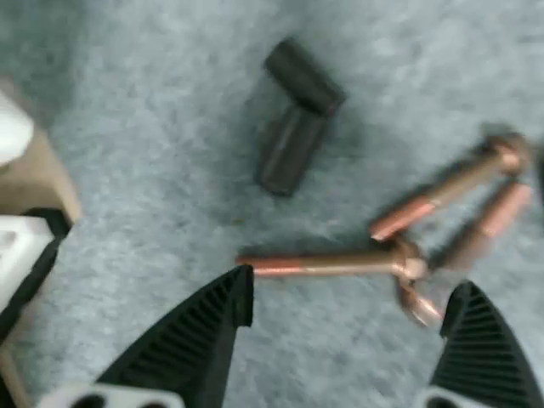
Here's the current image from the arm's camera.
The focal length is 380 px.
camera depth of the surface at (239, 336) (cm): 15.9
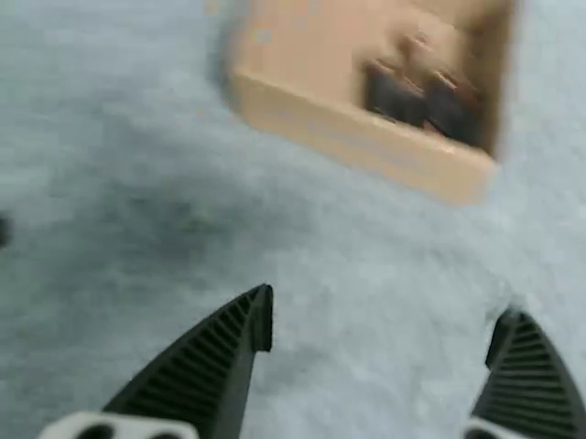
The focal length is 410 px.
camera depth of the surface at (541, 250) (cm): 26.0
